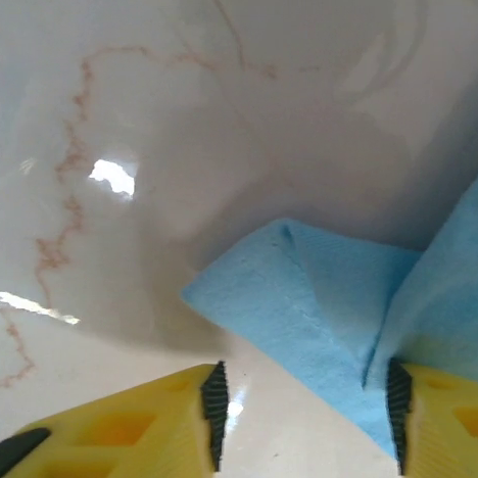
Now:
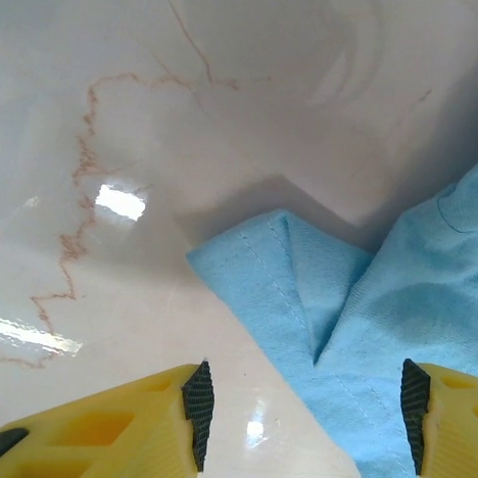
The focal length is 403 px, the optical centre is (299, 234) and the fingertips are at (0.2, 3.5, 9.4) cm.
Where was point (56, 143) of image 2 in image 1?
[37, 127]
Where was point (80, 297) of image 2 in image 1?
[59, 314]
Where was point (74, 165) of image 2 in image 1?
[58, 157]
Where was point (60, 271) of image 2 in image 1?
[35, 281]
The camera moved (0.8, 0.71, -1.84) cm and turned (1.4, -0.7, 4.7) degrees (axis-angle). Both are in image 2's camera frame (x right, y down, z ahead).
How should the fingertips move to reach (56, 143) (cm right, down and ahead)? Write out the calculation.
In image 1: (37, 127)
Lens distortion: small
Without the rotation = (37, 127) rotated by (-1.4, 0.7, -4.7) degrees = (38, 160)
Parallax in x = 38 − 56 = -18 px
Pixels from centre = 38 − 299 = -261 px
Depth = (focal length × move right − pixels from centre × move ahead) / parallax = (403 × 0.8 − (-261) × (-1.84)) / (-18) = (322.4 − 480.24) / (-18) = -157.84 / (-18) = 8.8 cm
Right of the camera = (x − centre x) × depth / focal length = (56 − 299) × 8.8 / 403 = -5.3 cm
Down from the camera = (y − centre y) × depth / focal length = (143 − 234) × 8.8 / 403 = -2.0 cm
From the fingertips = (right, down, depth) − fingertips = (-5.3, -2.0, 8.8) − (0.2, 3.5, 9.4) = (-5.5, -5.5, -0.6) cm
Between the fingers? no
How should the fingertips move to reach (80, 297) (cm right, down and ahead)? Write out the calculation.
In image 1: (59, 314)
Lens distortion: small
Without the rotation = (59, 314) rotated by (-1.4, 0.7, -4.7) degrees = (72, 343)
Parallax in y = 343 − 297 = 46 px
Pixels from centre = 343 − 234 = 109 px
Depth = (focal length × move down − pixels from centre × move ahead) / parallax = (403 × 0.71 − 109 × (-1.84)) / 46 = (286.13 − (-200.56)) / 46 = 486.69 / 46 = 10.6 cm
Right of the camera = (x − centre x) × depth / focal length = (80 − 299) × 10.6 / 403 = -5.8 cm
Down from the camera = (y − centre y) × depth / focal length = (297 − 234) × 10.6 / 403 = 1.7 cm
From the fingertips = (right, down, depth) − fingertips = (-5.8, 1.7, 10.6) − (0.2, 3.5, 9.4) = (-6.0, -1.8, 1.2) cm
Between the fingers? no
